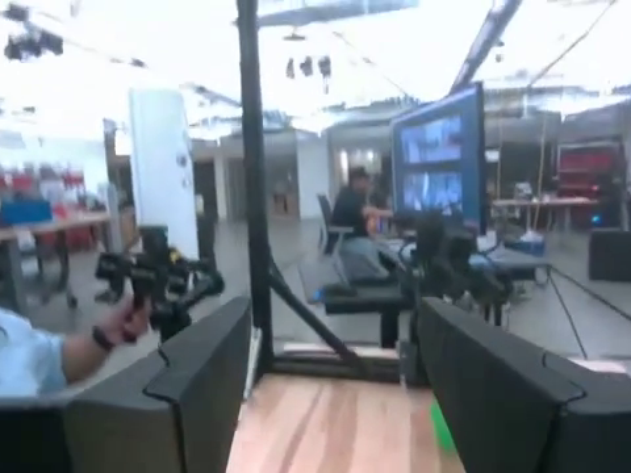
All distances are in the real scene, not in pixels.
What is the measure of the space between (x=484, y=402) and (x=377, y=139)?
5.054m

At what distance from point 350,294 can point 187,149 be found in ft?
11.313

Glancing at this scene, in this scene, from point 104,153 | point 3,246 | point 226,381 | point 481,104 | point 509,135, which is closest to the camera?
point 226,381

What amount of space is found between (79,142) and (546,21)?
16.997 ft

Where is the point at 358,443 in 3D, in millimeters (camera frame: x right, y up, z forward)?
(70, -344, 706)

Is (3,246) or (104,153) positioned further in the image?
(104,153)

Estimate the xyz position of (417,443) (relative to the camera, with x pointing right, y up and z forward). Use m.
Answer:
(0.167, -0.341, 0.704)

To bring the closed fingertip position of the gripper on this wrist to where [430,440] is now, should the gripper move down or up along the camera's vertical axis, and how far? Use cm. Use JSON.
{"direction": "down", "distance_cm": 31.8}

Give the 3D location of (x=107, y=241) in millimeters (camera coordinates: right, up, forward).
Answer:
(-2155, -48, 4298)

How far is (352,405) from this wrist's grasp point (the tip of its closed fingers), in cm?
77.9

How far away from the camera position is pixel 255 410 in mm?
813

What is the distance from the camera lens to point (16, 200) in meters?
3.146

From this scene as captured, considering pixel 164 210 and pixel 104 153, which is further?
pixel 104 153

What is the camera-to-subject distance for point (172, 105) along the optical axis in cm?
415.7

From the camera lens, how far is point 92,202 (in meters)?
4.274

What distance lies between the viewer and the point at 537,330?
3.400 meters

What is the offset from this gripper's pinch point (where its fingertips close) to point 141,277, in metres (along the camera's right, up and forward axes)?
(-0.384, -0.070, 0.796)

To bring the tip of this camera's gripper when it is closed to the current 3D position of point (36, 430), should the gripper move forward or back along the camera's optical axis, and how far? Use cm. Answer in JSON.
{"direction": "back", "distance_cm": 7.5}

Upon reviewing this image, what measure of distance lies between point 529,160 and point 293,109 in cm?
287.9

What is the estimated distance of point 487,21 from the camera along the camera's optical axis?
338.0 cm

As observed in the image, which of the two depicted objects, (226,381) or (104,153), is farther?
(104,153)

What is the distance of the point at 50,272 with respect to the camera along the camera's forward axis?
419.4 centimetres

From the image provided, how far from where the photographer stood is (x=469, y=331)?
8.5 cm

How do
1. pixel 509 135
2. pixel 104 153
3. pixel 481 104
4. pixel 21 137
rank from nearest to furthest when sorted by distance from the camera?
pixel 481 104 → pixel 21 137 → pixel 104 153 → pixel 509 135

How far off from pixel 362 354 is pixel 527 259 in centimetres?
71.6

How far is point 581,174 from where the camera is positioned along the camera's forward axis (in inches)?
201.19

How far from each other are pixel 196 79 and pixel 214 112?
408 millimetres
